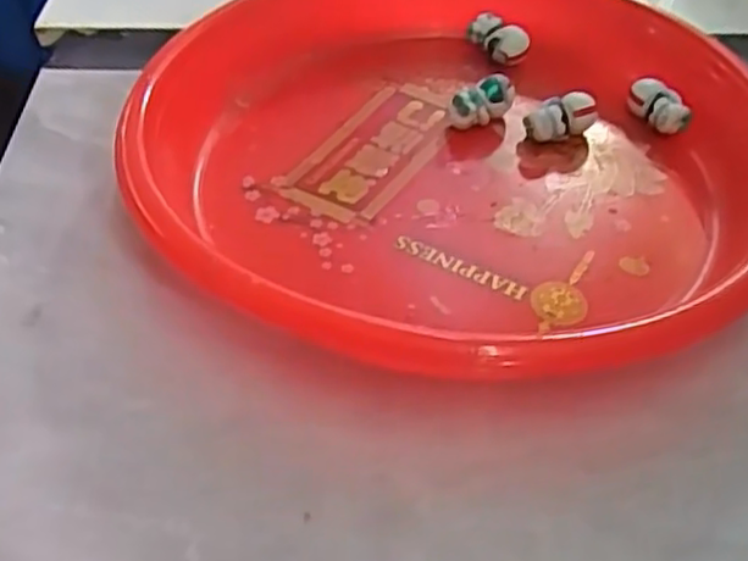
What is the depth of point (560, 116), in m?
0.284
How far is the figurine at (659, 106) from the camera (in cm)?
30.0
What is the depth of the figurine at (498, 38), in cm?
32.5
